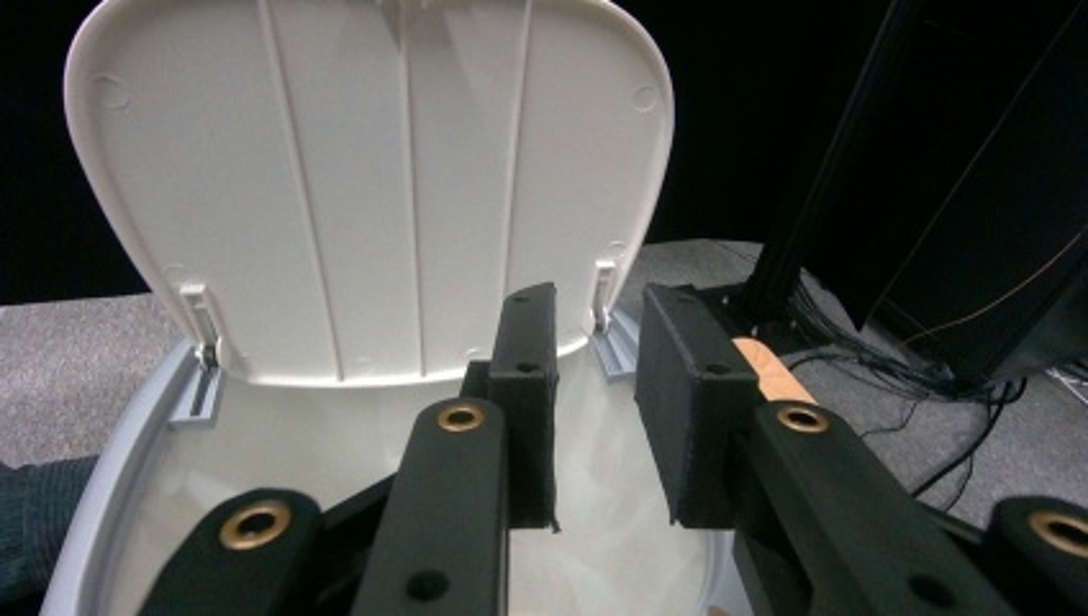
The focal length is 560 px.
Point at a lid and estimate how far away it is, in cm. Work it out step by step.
Position in the image: (368, 160)
Endpoints: (96, 192), (658, 192)
Size in pixels = 658 - 96 = 562 px
Real size ≈ 16.9 cm
Distance from the camera = focal length × real size / size in pixels = 560 × 16.9 / 562 = 16.8 cm
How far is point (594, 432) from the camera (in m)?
0.261
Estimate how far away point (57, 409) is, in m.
1.145
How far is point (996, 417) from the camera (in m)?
1.411
